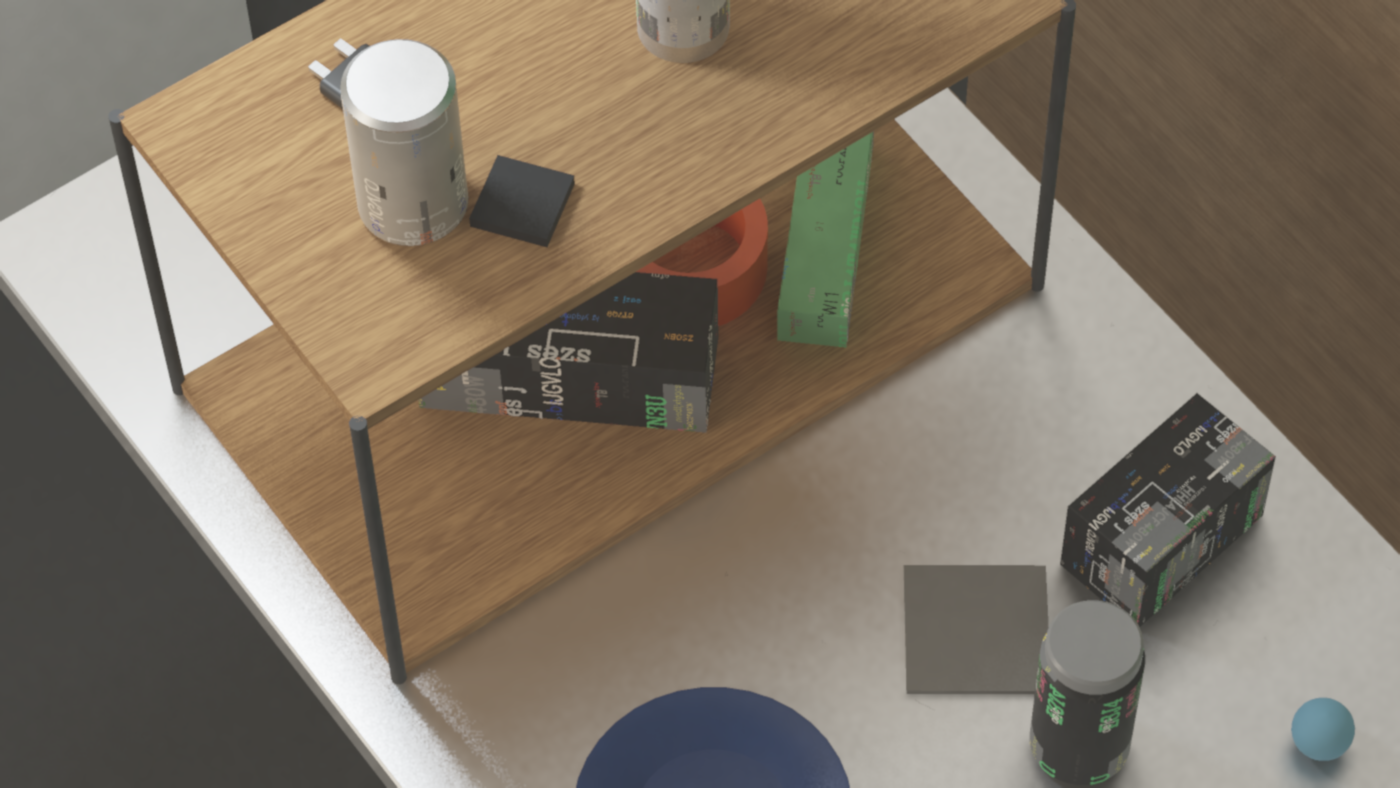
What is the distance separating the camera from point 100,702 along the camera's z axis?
11.128 feet

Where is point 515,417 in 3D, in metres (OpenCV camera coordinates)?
(-0.123, 0.016, 2.594)

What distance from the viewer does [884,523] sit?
2.561 meters

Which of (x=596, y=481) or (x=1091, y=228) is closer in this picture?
(x=596, y=481)

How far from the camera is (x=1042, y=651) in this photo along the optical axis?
237.6 centimetres

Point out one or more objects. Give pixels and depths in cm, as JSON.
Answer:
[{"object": "can", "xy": [405, 142], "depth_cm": 221.7}, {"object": "jar", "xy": [1087, 692], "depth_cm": 235.2}]

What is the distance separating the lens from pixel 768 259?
8.726 ft

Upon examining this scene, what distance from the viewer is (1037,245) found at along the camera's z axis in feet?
8.574

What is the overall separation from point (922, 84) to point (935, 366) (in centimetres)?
30.9

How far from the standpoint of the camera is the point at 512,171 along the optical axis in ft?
7.633

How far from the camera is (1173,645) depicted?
8.233 ft

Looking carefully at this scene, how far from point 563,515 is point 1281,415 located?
93.7 centimetres

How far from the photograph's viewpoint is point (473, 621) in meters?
2.510

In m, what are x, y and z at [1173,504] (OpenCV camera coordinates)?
(0.301, 0.070, 2.478)

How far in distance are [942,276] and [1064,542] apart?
0.232 meters

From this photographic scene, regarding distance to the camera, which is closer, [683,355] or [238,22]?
[683,355]

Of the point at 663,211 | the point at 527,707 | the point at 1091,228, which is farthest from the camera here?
the point at 1091,228

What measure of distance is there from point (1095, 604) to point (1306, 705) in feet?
0.568
